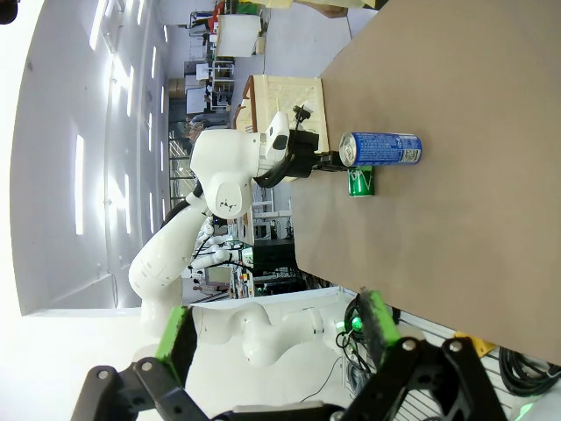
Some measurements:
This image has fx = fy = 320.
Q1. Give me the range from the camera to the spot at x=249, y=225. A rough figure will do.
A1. 288 centimetres.

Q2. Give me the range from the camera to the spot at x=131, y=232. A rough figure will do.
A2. 438 centimetres.

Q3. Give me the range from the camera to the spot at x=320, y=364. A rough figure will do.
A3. 135 centimetres.

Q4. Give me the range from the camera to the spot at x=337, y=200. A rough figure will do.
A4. 82 centimetres.

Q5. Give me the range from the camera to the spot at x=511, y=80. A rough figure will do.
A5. 29 centimetres.

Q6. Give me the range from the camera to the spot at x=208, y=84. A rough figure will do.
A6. 526 centimetres.

